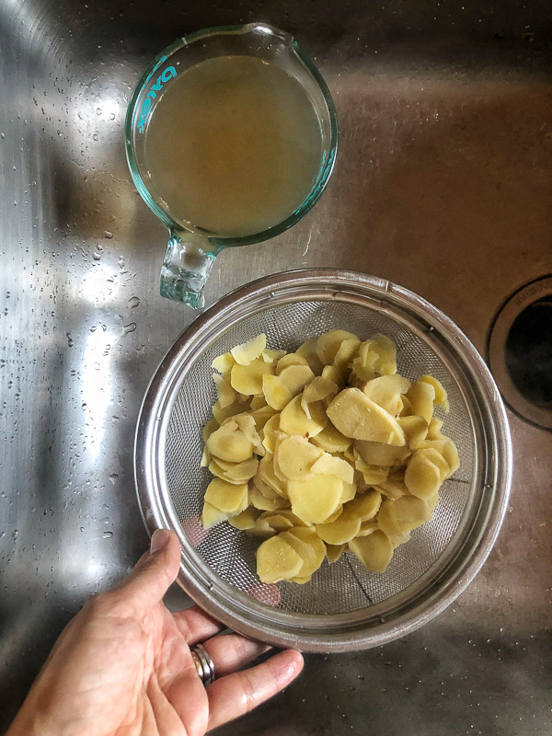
Give an estimate of the overall length of the silver ring at (x=202, y=663).
approximately 2.4 cm
Does the strainer rim at (x=380, y=296) have a width larger than 10 cm? (yes/no)
yes
What's the depth of the glass measuring cup at (x=142, y=109) in this frame?
approximately 40.0 cm
Ignore everything else; how wide is the glass measuring cup at (x=142, y=109)?
approximately 11.2 cm
Across, is the wire mesh basket at (x=339, y=582) bigger than 10 cm? (yes/no)
yes
